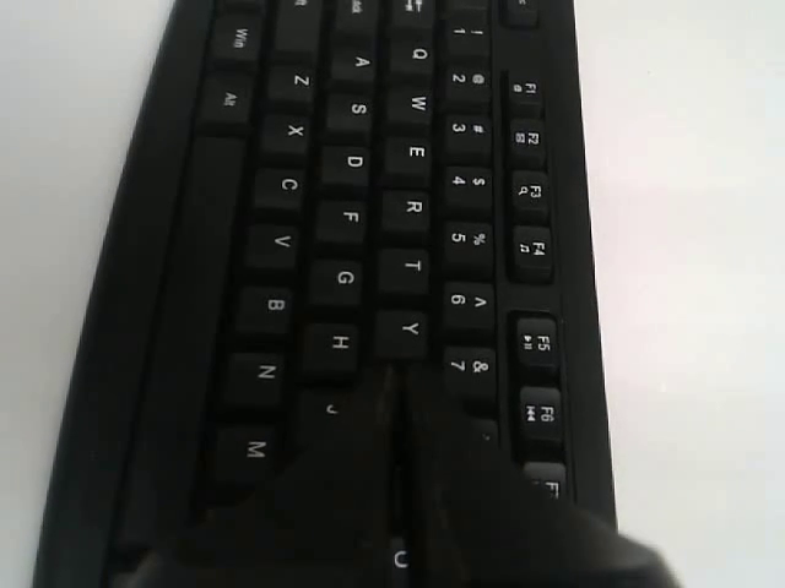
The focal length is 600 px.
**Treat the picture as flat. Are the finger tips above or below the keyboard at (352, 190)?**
Below

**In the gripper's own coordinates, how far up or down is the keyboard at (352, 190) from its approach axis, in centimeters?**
Up by 3.2 centimeters

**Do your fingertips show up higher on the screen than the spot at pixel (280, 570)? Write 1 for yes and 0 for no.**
1

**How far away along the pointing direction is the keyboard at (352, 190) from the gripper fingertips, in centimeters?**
Around 7.8 centimeters

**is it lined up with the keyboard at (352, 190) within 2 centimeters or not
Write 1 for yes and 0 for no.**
0

